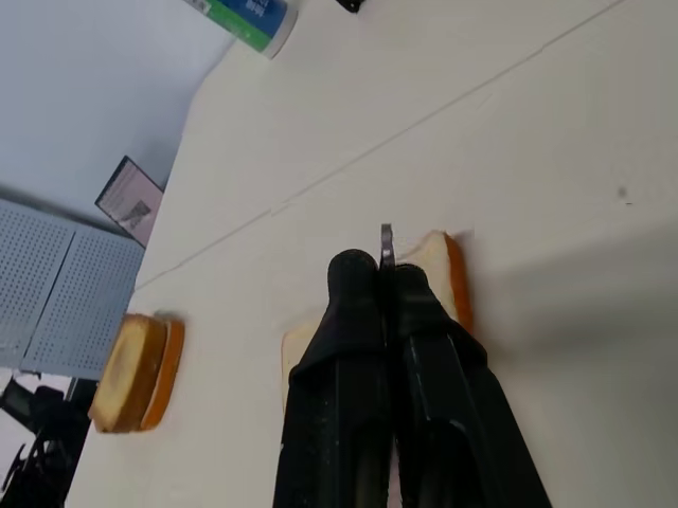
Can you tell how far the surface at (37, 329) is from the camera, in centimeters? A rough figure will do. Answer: Somewhere near 127 cm.
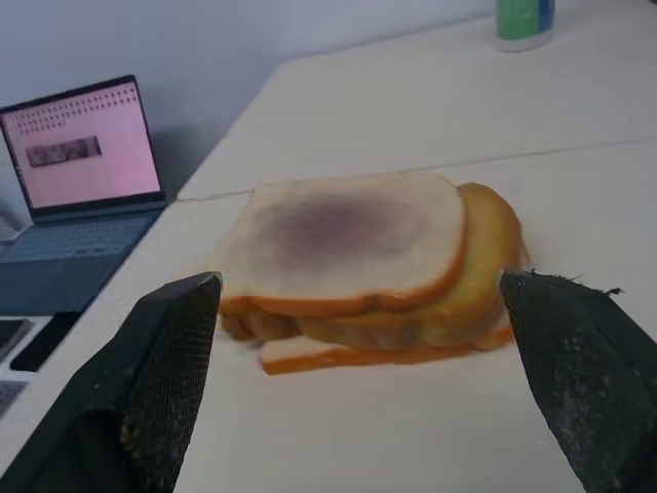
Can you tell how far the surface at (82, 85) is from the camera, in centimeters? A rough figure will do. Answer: Somewhere near 80 cm.
